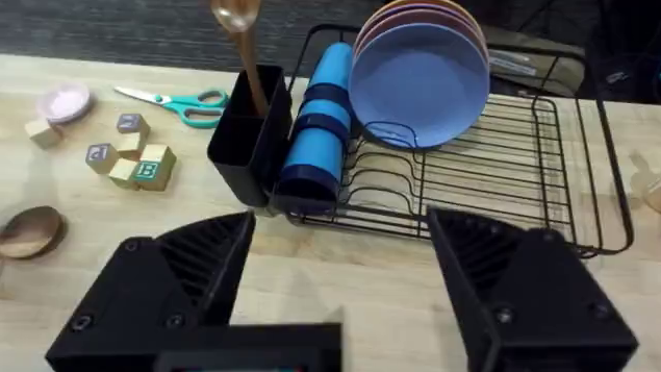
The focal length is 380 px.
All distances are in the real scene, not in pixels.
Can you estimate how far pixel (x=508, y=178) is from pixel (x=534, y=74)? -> 141 centimetres
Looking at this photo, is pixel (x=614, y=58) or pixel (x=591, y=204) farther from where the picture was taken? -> pixel (x=614, y=58)
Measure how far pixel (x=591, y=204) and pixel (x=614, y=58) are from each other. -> 179 centimetres
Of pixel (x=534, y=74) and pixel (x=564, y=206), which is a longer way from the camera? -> pixel (x=534, y=74)
